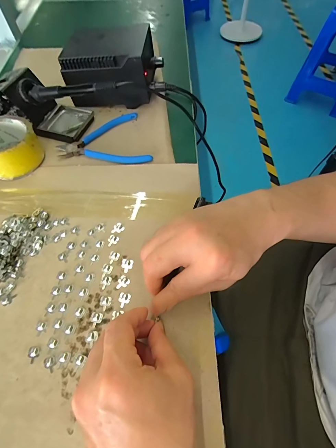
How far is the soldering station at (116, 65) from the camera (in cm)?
44.0
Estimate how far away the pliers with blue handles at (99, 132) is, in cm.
40.6
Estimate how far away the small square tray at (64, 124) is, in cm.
42.0
